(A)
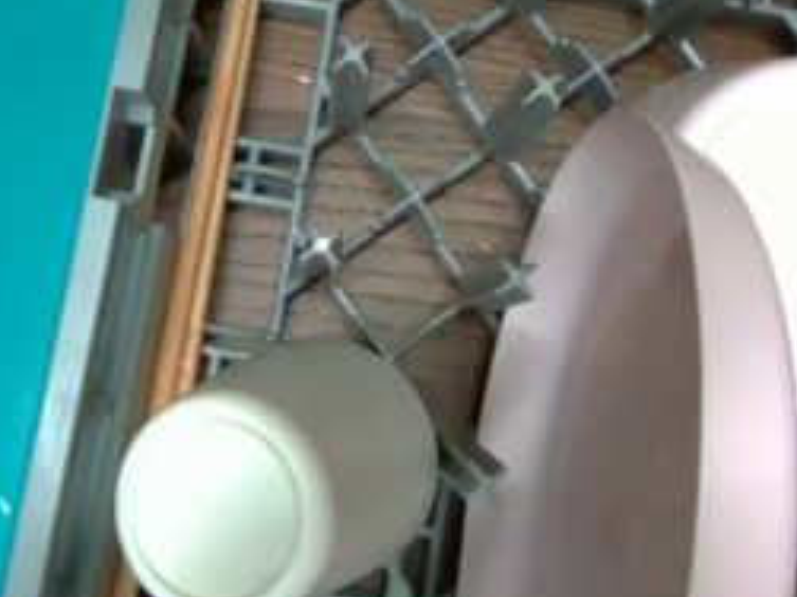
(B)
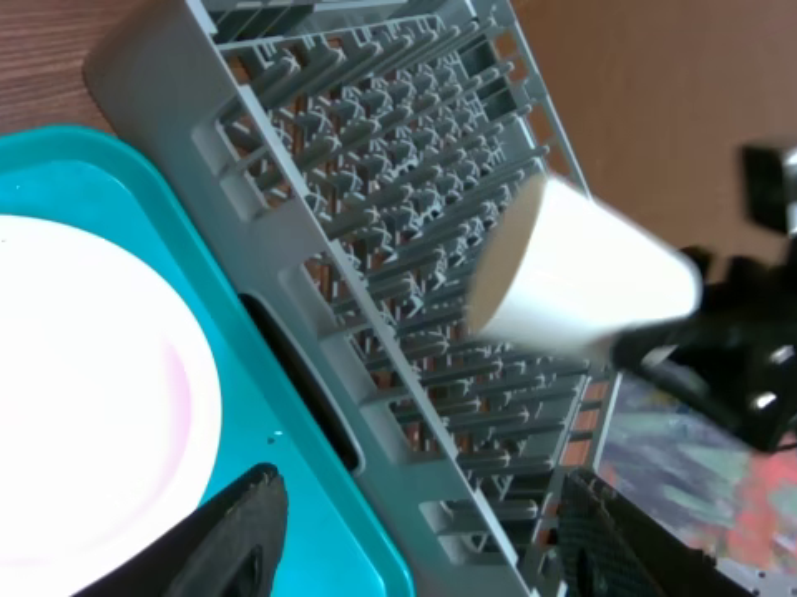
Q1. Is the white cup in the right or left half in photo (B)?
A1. right

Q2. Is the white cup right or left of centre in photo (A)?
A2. left

